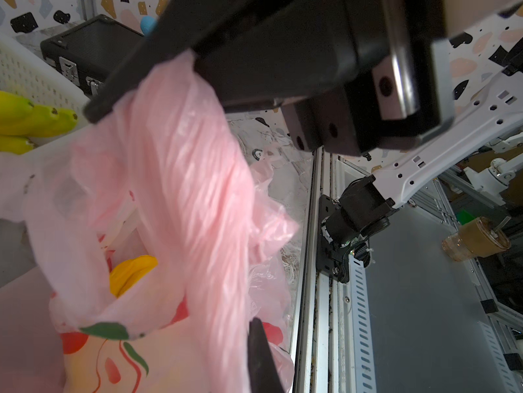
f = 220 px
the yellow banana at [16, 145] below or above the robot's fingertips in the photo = above
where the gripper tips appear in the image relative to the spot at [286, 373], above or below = above
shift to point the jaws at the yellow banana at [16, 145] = 11.6 inches to the left / 1.0 inches up
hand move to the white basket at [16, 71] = 12.6 inches to the left / 4.1 inches up / 11.2 inches forward
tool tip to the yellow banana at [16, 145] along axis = 8.6 inches
